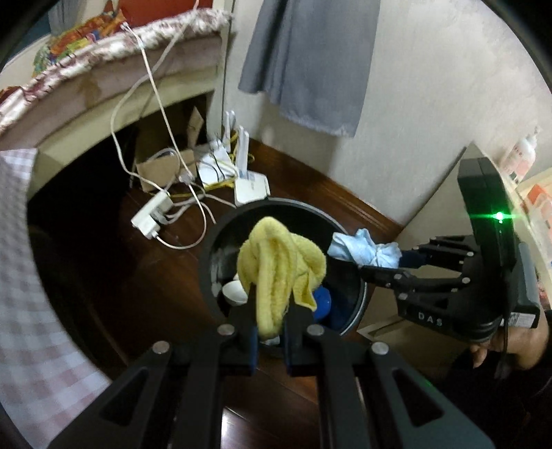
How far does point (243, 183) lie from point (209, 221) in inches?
6.13

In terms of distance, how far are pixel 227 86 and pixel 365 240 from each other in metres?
0.741

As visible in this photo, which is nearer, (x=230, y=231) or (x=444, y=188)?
(x=230, y=231)

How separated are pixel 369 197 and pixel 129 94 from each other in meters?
0.761

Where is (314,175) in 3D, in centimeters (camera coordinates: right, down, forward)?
(15.3, -20.4, 69.1)

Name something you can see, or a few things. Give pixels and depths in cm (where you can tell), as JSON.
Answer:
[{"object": "dark wooden floor", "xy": [166, 276], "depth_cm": 48.1}, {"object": "pink-and-white checked cloth", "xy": [31, 311]}, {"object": "knotted yellow terry-cloth rag", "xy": [279, 266], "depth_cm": 10.0}, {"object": "grey curtain", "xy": [311, 62], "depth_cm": 28.6}, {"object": "white power strip", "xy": [152, 218], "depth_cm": 51.3}, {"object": "round black trash bin", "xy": [221, 235], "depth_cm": 30.9}]

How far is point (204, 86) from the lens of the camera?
552mm

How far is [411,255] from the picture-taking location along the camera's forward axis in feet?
0.559

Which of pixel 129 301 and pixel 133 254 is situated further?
pixel 133 254

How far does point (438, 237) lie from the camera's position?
0.557 feet

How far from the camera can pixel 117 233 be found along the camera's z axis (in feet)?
1.692

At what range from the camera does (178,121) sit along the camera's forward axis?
0.682 meters

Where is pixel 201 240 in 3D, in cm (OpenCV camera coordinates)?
(-18.6, 1.3, 55.6)

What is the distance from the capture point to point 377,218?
0.642m

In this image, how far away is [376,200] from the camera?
2.014ft

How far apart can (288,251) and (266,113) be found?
67.8 cm

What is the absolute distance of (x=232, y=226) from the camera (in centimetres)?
32.6

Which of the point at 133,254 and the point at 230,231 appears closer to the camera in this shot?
the point at 230,231
